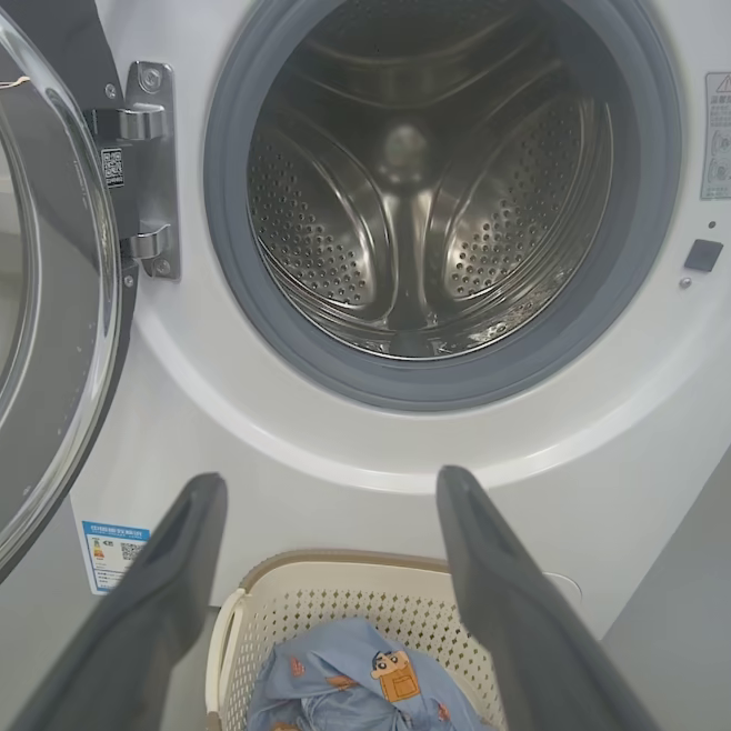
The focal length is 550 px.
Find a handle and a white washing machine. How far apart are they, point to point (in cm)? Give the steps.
Handle: at (230, 612), depth ≈ 43.0 cm
White washing machine: at (438, 292), depth ≈ 45.3 cm
Offset in the image plane ≈ 30.5 cm
Depth offset = 45.3 - 43.0 = 2.3 cm
Total distance = sqrt(offset in the image plane^2 + depth offset^2) = sqrt(30.5^2 + 2.3^2) = 30.6 cm
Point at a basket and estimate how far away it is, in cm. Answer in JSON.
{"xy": [309, 587], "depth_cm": 52.3}
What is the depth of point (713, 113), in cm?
34.1
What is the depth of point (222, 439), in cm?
45.6
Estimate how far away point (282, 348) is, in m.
0.432
